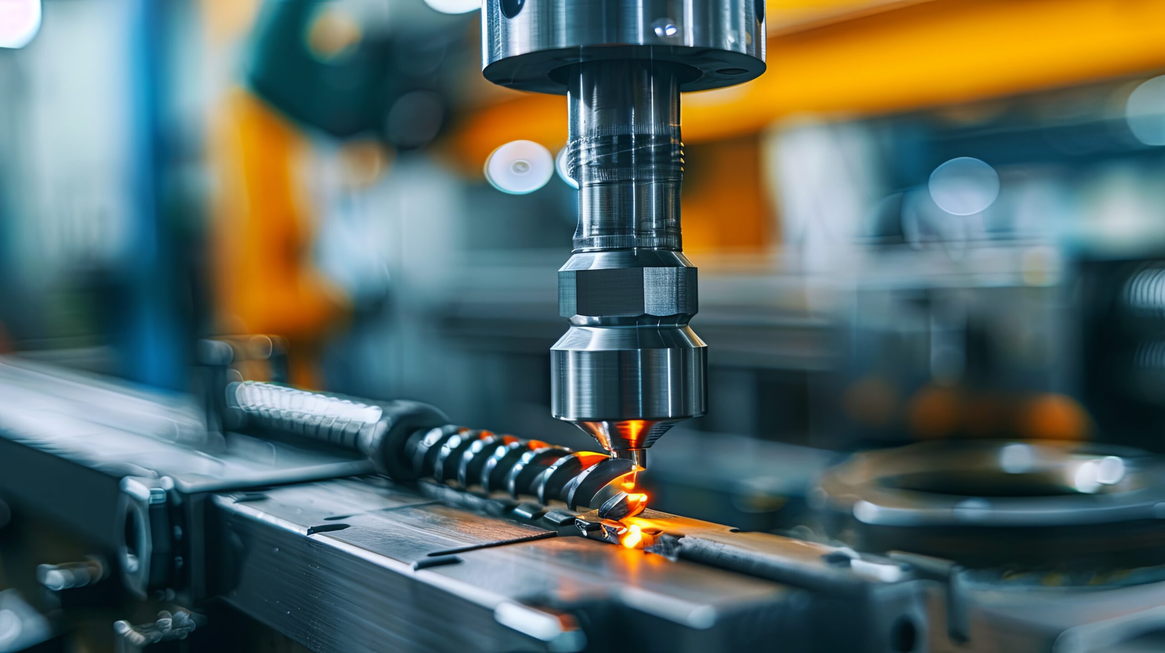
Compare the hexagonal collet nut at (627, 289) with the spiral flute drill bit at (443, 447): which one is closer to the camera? hexagonal collet nut
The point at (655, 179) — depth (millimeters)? 381
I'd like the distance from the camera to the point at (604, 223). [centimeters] 38.2
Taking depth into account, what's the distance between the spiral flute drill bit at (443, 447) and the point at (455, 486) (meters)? 0.015
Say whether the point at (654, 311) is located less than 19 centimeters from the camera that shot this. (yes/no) no
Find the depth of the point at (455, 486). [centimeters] 45.3
